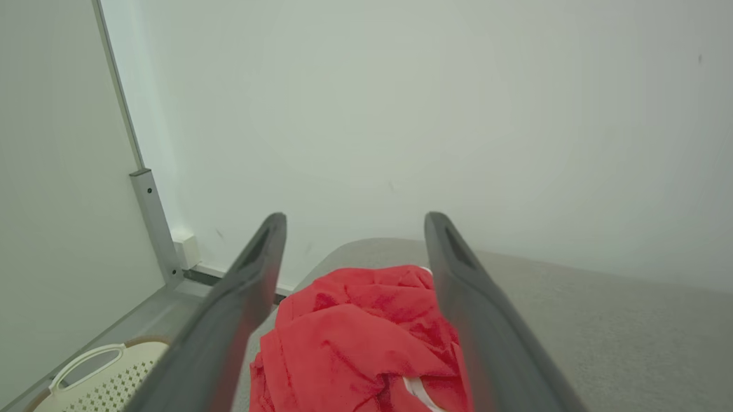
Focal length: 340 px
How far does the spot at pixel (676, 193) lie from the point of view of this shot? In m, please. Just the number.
0.478
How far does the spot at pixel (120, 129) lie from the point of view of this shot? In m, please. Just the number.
0.686
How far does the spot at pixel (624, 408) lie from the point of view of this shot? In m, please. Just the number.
0.249
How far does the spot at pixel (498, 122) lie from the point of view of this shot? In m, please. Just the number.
0.530
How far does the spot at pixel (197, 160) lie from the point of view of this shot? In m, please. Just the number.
0.770
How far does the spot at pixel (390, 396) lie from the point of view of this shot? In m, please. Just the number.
0.232
